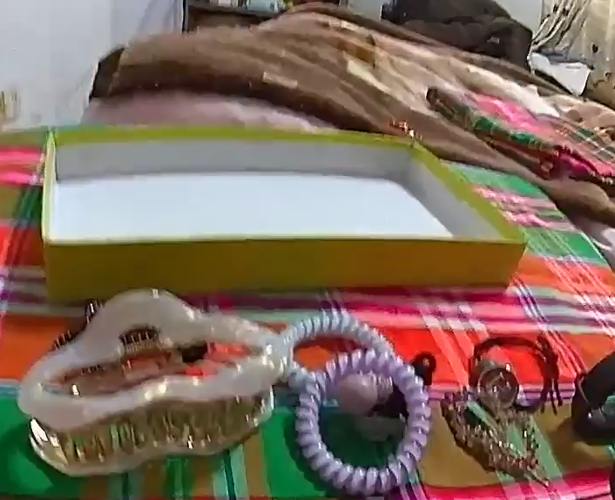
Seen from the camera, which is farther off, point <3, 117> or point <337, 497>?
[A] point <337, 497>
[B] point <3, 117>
[B]
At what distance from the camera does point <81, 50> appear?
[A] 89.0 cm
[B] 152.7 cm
[B]
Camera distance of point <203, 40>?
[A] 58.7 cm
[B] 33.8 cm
[A]
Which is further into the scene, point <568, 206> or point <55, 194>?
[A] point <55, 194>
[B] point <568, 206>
[B]
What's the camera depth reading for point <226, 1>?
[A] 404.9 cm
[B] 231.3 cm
[B]
